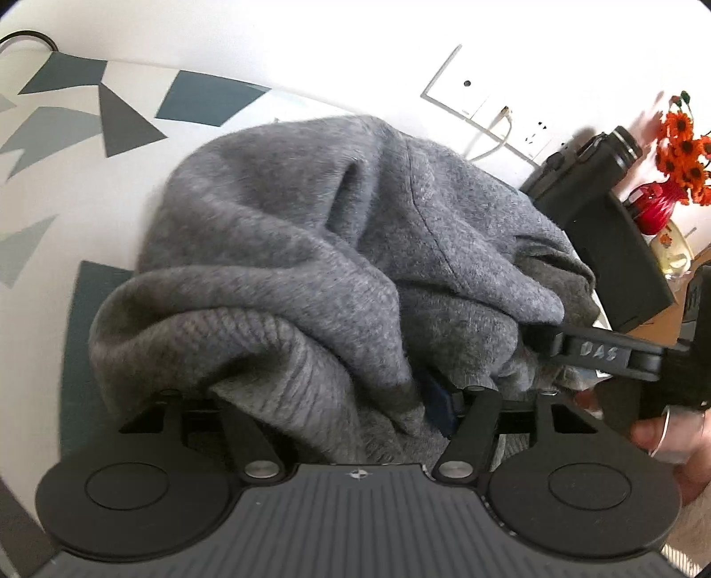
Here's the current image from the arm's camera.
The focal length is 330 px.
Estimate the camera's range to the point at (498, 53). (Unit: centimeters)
~33.5 cm.
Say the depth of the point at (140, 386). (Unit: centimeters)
~9.0 cm.
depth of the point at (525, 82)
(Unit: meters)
~0.378 m.
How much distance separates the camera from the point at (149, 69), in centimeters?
~25.4 cm.
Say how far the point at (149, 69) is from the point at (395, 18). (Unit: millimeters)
~293 mm.
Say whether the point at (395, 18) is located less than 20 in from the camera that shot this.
Yes.
